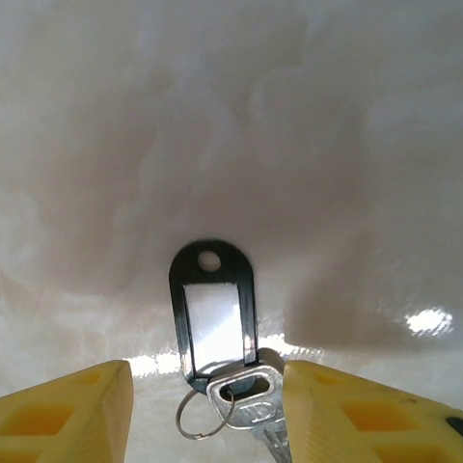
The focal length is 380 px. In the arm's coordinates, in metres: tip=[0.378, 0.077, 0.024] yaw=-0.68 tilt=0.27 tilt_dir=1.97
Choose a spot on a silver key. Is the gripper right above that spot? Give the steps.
Silver key: at (258, 414)
Spot straight below the gripper: (219, 346)
Gap right in the image: about 0.012 m
Gap up in the image: about -0.023 m
Image right, in the arm's axes = (cos(yaw), sin(yaw)) = (cos(-0.68), sin(-0.68)) = (0.778, -0.629)
Image up, in the arm's axes = (-sin(yaw), cos(yaw)) = (0.629, 0.778)
Move = gap right * image right + gap up * image up = 0.012 * (0.778, -0.629) + (-0.023) * (0.629, 0.778) = (-0.005, -0.025) m
New position = tip + move = (0.378, 0.077) + (-0.005, -0.025) = (0.373, 0.052) m
Distance to move = sqrt((-0.005)^2 + (-0.025)^2) = 0.025 m
Lined up (within 0.02 m)? 0.025 >= 0.02, so no
